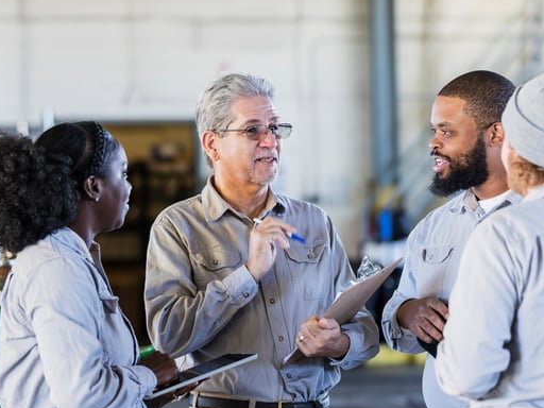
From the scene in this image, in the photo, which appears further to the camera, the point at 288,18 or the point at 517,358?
the point at 288,18

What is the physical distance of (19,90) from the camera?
389 inches

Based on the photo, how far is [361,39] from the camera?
33.2ft

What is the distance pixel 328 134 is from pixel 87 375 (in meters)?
8.25

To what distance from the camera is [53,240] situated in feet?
7.03

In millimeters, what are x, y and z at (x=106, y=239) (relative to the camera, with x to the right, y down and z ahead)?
(-2369, 511, 13515)

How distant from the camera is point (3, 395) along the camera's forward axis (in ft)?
7.21

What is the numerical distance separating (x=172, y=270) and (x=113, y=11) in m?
7.68

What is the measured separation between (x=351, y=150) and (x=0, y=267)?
6935mm

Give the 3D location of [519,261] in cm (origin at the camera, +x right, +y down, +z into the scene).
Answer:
(49, 12, 185)

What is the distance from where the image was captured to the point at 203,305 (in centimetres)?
254

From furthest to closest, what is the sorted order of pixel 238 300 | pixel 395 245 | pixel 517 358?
pixel 395 245 → pixel 238 300 → pixel 517 358

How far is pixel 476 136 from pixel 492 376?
3.19 ft

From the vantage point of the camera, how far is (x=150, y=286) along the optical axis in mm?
2661

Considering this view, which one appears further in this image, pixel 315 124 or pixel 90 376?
pixel 315 124

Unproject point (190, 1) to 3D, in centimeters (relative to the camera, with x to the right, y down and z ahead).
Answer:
(-86, -214, 995)

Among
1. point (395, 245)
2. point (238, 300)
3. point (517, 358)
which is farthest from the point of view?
point (395, 245)

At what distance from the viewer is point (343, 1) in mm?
10081

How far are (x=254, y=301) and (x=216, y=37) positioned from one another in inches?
298

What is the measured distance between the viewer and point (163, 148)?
13.7m

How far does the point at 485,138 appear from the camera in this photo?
266cm

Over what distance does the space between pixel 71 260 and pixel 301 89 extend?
812 cm
